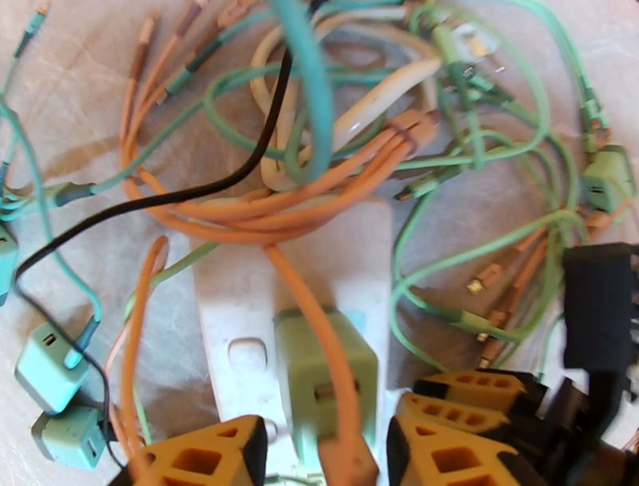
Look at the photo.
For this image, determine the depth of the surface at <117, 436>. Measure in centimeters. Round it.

15 centimeters.

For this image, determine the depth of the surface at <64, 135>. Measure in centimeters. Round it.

12 centimeters.

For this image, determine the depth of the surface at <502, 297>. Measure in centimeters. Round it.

18 centimeters.

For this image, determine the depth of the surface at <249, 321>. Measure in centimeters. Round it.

13 centimeters.

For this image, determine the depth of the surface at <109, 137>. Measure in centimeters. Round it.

13 centimeters.

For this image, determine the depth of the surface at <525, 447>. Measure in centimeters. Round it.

10 centimeters.

